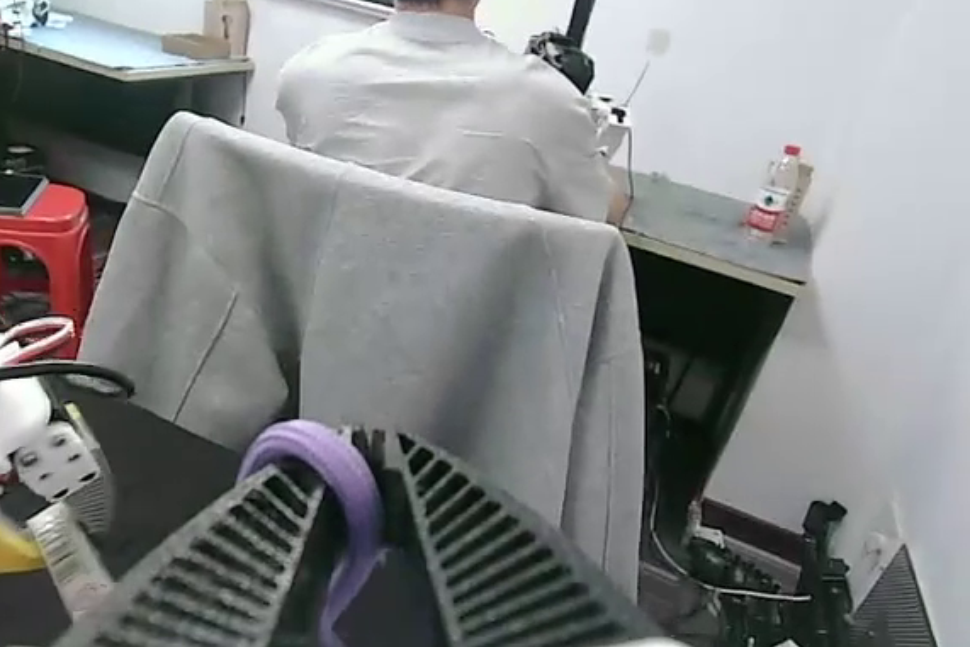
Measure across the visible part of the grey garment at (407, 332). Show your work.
True span ≈ 56.5 cm
Opposite edges: (121, 226), (642, 419)
Span in the image = sqrt((642 - 121)^2 + (419 - 226)^2) = 556 px
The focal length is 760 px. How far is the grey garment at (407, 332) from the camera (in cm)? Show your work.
Distance from the camera = focal length * true span / span in the image = 760 * 56.5 / 556 = 77.2 cm
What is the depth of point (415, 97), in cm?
93.5
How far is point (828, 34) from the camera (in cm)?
163.8
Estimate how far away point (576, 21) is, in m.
1.43
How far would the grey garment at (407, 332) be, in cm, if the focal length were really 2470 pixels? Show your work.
Distance from the camera = focal length * true span / span in the image = 2470 * 56.5 / 556 = 251.0 cm
